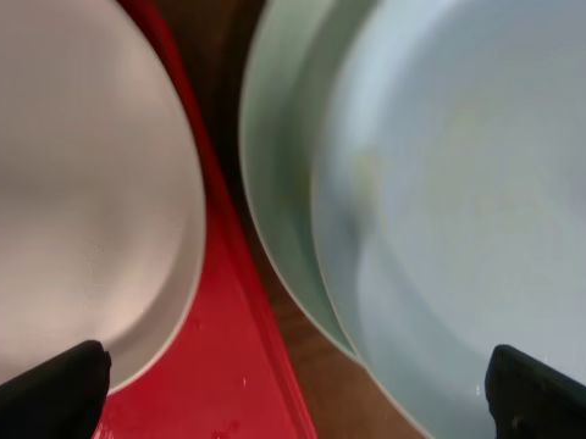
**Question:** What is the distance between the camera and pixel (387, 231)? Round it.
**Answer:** ~6 inches

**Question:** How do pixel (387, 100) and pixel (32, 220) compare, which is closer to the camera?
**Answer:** pixel (387, 100)

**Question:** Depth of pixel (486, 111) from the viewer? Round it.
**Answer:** ~5 inches

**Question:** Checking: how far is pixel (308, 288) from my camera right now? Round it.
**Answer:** ~6 inches

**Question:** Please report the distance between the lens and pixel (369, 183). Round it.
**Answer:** ~6 inches

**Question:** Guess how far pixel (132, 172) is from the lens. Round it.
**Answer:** ~6 inches

